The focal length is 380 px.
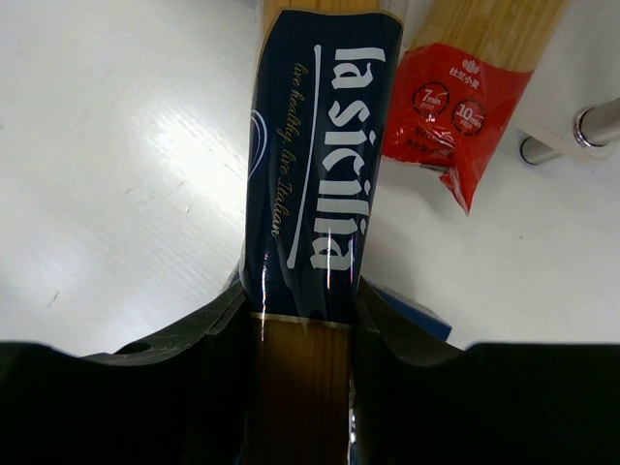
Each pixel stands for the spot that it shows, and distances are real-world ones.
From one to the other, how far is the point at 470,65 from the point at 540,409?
0.227m

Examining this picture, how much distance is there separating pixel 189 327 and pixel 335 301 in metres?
0.039

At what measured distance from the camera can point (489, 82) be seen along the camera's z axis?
22.0cm

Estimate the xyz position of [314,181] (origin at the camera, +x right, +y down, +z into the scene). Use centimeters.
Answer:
(-0.1, -1.3, 10.7)

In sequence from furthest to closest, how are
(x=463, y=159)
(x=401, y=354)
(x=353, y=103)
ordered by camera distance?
(x=463, y=159)
(x=353, y=103)
(x=401, y=354)

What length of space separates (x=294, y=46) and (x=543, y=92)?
0.219 meters

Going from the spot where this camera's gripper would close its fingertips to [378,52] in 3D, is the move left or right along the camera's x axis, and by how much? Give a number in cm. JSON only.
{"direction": "right", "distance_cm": 2.3}

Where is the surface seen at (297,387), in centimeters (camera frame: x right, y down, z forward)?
(-0.6, 4.4, 10.4)

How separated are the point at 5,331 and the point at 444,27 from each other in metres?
0.389

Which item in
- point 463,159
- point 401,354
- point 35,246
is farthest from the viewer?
point 35,246

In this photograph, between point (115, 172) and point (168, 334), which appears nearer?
point (168, 334)

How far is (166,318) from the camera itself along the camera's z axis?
0.307 meters

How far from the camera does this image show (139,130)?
312mm

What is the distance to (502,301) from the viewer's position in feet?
1.057

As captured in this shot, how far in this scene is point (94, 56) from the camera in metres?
0.312

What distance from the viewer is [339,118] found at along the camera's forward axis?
0.107 metres

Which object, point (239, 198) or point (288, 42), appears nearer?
point (288, 42)

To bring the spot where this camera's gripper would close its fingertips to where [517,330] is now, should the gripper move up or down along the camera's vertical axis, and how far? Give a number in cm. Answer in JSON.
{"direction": "down", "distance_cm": 6.7}

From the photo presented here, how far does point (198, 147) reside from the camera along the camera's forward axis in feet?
1.030

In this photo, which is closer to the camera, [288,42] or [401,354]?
[401,354]

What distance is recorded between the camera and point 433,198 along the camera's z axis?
0.323 m

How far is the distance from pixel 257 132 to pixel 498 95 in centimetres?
17.4

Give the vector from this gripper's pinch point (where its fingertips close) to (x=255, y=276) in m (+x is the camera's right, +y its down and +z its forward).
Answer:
(-0.012, -0.006, -0.039)

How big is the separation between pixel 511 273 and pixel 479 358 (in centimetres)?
32.9

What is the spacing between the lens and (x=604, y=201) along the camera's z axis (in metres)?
0.331

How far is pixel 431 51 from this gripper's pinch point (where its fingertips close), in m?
0.162

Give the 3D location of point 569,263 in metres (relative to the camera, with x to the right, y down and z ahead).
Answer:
(0.218, 0.030, 0.327)
